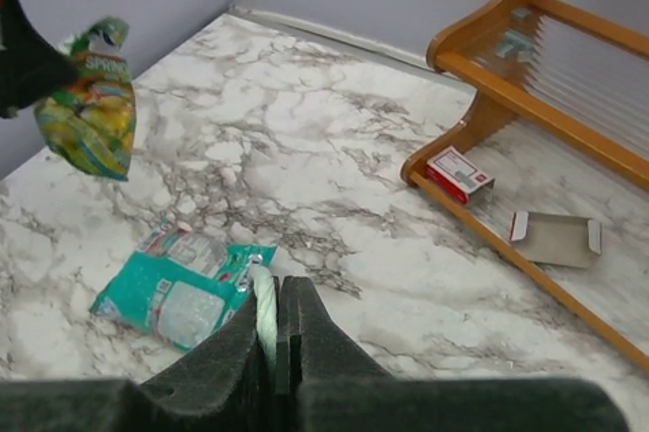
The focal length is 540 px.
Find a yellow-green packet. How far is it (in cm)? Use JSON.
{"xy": [88, 120], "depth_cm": 45.2}
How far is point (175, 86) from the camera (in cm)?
83.5
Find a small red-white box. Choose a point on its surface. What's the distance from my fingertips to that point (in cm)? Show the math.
Where the fingertips would meet: at (282, 284), depth ≈ 14.9 cm
Small red-white box: at (451, 171), depth ≈ 58.5 cm
Ahead = object depth - fingertip depth = 58.5 - 14.9 = 43.6 cm
Right of the fingertips ≈ 16.4 cm
Down from the fingertips ≈ -6.9 cm
Straight-line distance = √(ahead² + right² + down²) = √(43.6² + 16.4² + (-6.9)²) = 47.1 cm
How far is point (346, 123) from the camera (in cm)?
70.7
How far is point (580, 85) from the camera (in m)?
0.46
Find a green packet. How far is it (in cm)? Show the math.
Position in the image: (182, 285)
Edges: (160, 337), (201, 234)
Size in pixels = √((201 - 160)² + (337 - 234)²) = 111 px
Physical size ≈ 11.6 cm
Depth = focal length × physical size / size in pixels = 540 × 11.6 / 111 = 56.4 cm
